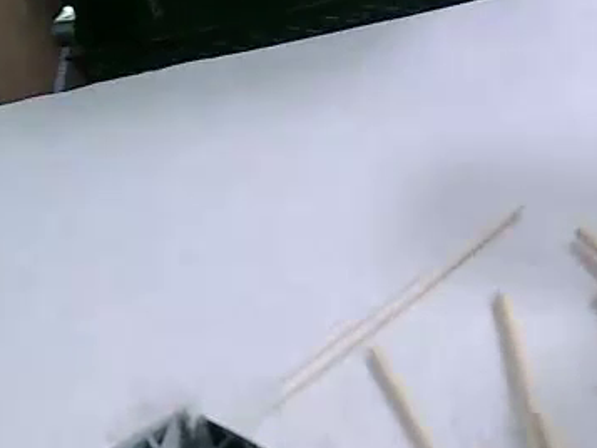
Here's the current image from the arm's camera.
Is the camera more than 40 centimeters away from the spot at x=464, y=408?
No
